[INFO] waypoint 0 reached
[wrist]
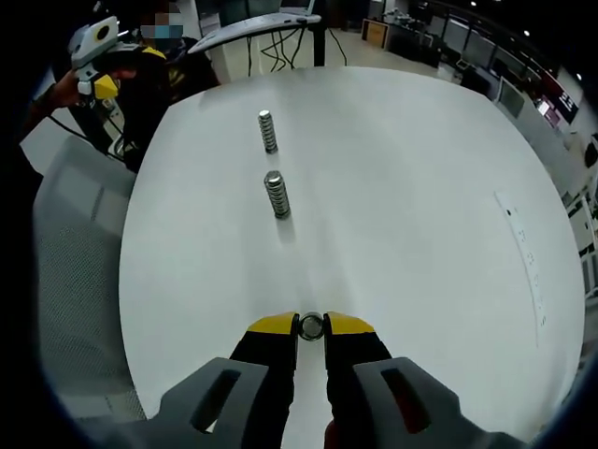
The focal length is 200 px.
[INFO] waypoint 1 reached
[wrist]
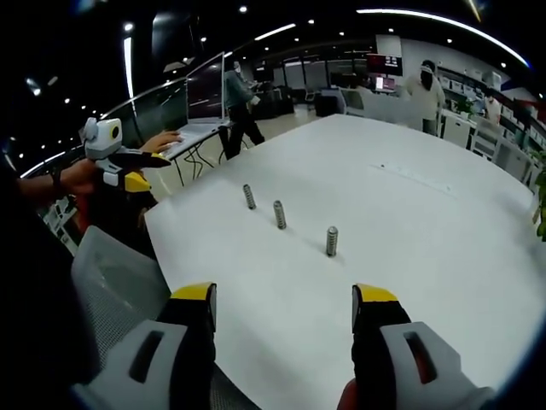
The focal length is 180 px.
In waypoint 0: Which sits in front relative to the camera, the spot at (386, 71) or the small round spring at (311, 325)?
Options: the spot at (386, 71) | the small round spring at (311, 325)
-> the small round spring at (311, 325)
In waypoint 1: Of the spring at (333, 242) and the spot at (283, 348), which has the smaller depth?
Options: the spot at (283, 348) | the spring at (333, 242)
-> the spot at (283, 348)
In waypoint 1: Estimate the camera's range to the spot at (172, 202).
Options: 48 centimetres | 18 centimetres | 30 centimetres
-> 48 centimetres
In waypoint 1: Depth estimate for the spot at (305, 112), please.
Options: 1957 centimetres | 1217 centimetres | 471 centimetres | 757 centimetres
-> 471 centimetres
